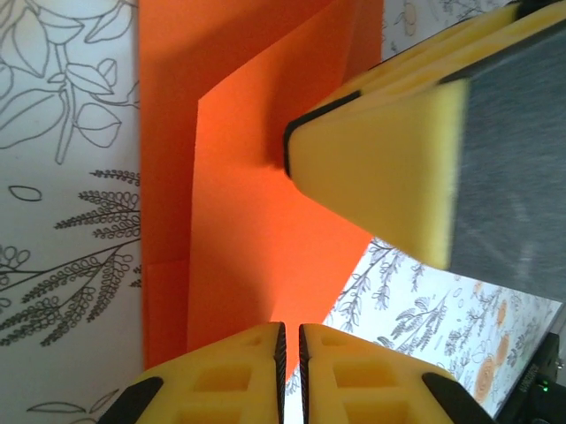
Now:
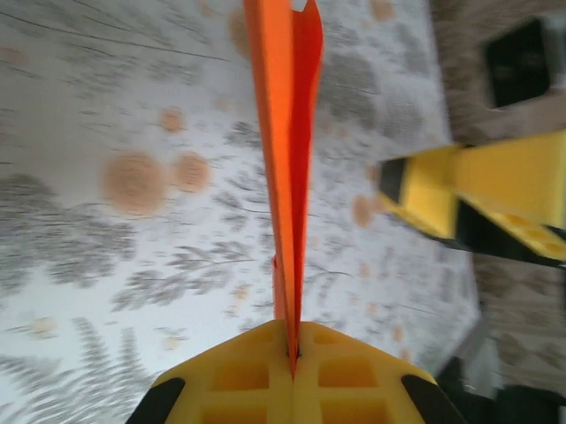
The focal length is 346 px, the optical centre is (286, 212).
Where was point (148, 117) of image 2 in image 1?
out of view
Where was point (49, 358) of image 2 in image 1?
out of view
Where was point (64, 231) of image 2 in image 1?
out of view
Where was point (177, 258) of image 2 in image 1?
[89, 206]
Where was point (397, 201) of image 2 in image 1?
out of view
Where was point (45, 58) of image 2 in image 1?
out of view
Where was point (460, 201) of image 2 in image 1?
out of view
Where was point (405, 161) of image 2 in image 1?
moved
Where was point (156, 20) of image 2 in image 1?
out of view
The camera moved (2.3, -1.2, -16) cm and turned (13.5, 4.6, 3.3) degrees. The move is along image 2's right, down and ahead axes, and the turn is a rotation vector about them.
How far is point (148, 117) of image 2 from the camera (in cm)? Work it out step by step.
Match in image 1: out of view, so can't triangulate
Depth by eye ≈ 22.8 cm
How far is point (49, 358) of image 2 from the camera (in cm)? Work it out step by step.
Match in image 1: out of view, so can't triangulate
Depth by eye ≈ 17.6 cm
